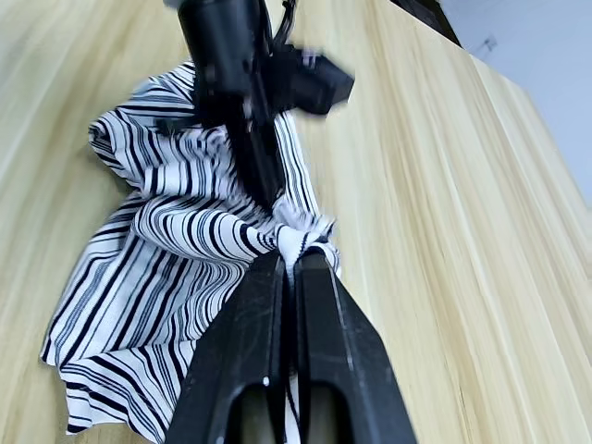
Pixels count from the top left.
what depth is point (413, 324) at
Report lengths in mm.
301 mm
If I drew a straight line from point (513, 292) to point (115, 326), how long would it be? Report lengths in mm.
489 mm
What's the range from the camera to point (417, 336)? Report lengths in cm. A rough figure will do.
30 cm
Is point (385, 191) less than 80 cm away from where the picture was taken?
yes
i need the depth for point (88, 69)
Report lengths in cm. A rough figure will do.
26 cm
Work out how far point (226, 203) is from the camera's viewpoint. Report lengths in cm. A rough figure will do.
22 cm
